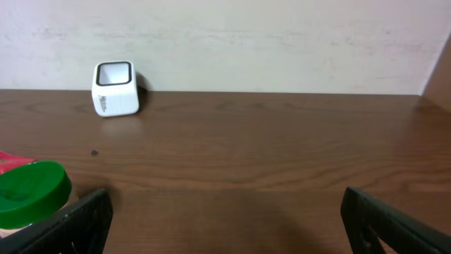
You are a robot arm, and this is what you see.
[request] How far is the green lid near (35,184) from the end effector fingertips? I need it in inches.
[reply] about 8.3 in
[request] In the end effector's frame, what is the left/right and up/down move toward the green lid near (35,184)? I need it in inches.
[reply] left by 6.9 in, down by 2.6 in
